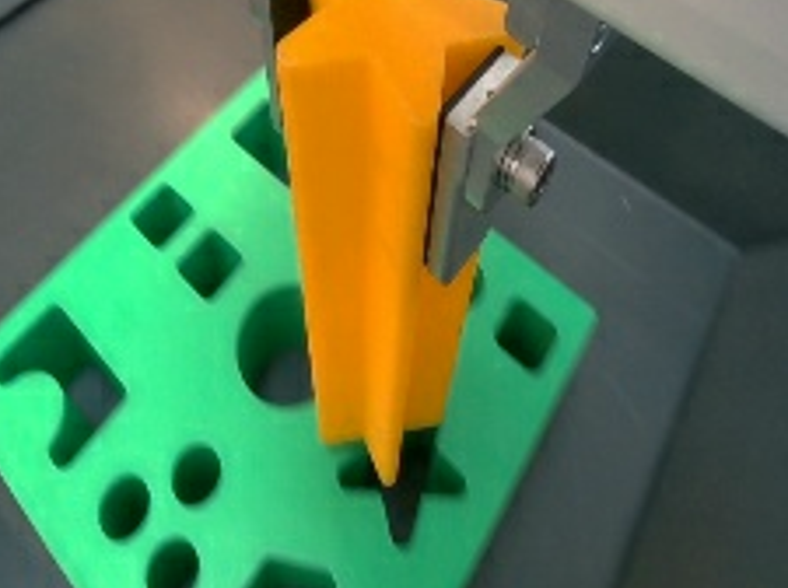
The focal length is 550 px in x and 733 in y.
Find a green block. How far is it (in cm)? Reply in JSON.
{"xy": [225, 474], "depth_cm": 23.9}
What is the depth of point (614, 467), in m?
0.29
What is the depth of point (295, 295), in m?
0.29
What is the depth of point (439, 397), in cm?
21.8
